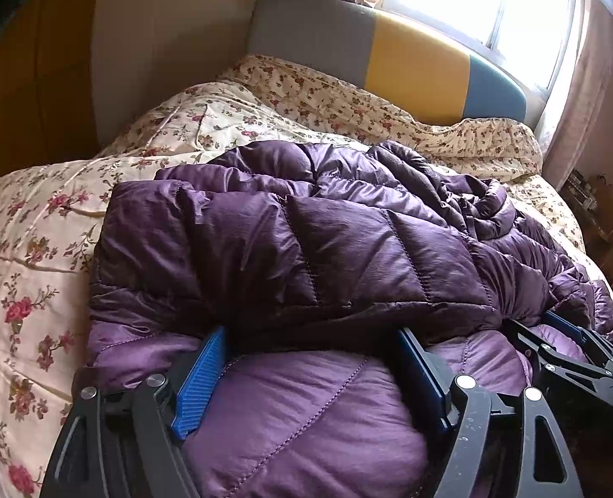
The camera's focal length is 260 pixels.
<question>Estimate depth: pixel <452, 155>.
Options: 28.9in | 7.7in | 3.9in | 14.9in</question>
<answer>28.9in</answer>
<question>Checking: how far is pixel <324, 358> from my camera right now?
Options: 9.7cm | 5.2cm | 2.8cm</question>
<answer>9.7cm</answer>
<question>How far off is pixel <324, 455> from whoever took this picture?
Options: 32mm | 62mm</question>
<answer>62mm</answer>
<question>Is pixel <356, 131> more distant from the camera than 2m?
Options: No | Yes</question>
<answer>No</answer>
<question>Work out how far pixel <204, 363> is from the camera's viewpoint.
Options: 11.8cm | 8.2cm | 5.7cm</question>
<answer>8.2cm</answer>
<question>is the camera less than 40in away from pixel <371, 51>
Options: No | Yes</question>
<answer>Yes</answer>
